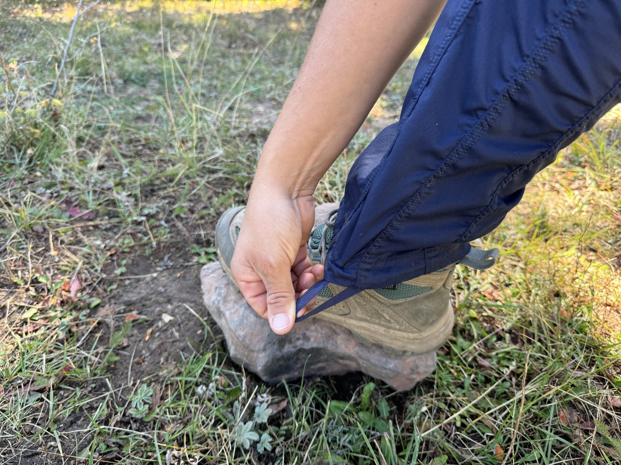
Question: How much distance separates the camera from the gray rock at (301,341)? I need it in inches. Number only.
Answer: 18.2

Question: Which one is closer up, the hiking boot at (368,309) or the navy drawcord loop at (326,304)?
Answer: navy drawcord loop

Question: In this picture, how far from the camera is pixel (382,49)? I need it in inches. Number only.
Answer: 11.0

